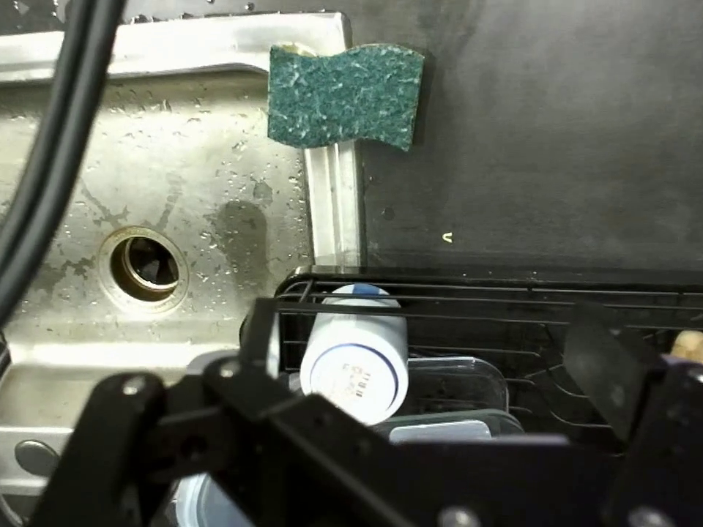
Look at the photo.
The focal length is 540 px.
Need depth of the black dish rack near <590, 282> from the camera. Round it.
The camera is 0.42 meters from the black dish rack near <590, 282>.
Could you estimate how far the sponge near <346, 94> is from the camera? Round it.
About 0.39 meters from the camera.
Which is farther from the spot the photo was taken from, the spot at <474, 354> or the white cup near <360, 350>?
Probably the spot at <474, 354>.
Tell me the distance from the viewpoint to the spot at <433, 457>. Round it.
Approximately 0.09 meters.
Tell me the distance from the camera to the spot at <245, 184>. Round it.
Its depth is about 0.59 meters.
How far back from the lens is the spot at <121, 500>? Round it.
Approximately 0.08 meters.
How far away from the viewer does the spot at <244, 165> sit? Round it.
The spot at <244, 165> sits about 0.58 meters away.
